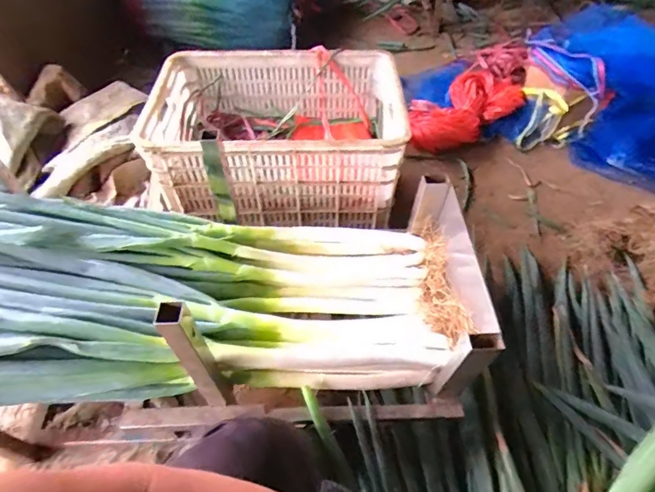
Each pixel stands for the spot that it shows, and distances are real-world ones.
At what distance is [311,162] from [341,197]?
11.5 cm

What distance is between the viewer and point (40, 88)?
43.29 inches

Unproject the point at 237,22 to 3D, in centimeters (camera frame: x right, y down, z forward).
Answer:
(-28.9, -71.6, 134.1)

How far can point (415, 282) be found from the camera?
679 mm

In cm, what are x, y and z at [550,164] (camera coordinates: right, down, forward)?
(60.3, -21.9, 113.0)

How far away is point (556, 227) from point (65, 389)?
1.038 metres

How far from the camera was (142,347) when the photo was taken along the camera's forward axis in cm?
51.0

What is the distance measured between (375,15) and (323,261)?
1.292m

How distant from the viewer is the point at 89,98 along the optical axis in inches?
44.75

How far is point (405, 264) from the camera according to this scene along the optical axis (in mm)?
694

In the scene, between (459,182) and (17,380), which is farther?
(459,182)

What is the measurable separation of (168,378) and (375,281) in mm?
337

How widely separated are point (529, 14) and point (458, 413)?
1664mm

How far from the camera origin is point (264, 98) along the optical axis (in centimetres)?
103.0

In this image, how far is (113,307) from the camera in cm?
56.1

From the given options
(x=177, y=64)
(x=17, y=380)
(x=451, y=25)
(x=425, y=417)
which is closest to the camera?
(x=17, y=380)

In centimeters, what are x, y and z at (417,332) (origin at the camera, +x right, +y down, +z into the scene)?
(13.5, 13.0, 62.6)

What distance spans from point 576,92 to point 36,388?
1263 mm

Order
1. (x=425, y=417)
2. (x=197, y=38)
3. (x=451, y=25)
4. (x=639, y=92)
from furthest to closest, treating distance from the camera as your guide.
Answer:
(x=451, y=25) > (x=197, y=38) > (x=639, y=92) > (x=425, y=417)

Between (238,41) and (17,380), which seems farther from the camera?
(238,41)

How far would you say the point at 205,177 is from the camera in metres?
0.825

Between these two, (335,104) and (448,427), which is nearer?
(448,427)

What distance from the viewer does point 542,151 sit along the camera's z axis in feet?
3.814
